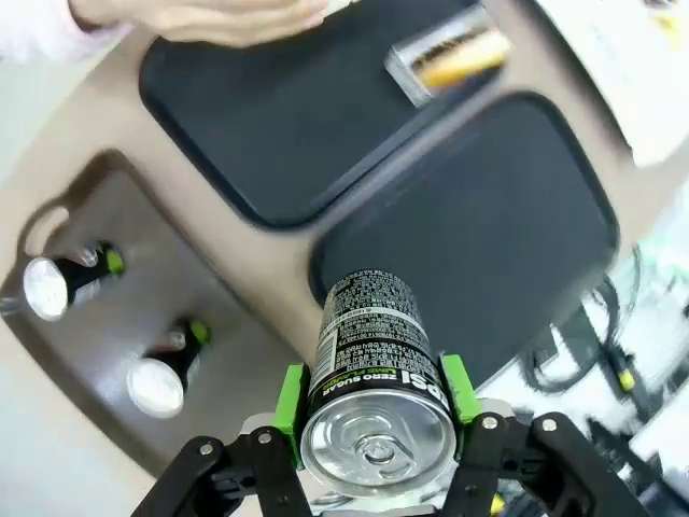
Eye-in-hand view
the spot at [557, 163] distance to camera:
392 mm
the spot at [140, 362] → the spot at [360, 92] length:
320 mm
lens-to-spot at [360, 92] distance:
362 mm
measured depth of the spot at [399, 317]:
154 mm
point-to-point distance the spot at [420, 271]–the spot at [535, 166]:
178 mm
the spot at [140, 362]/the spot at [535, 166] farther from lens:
The spot at [535, 166]
